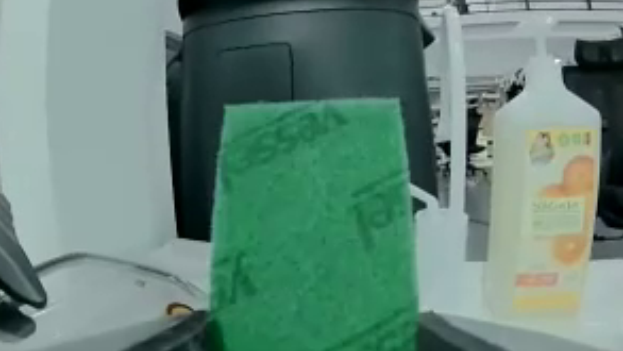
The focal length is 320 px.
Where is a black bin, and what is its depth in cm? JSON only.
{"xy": [315, 22], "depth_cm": 56.9}
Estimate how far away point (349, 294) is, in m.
0.090
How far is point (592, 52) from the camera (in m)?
1.085
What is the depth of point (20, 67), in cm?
37.8
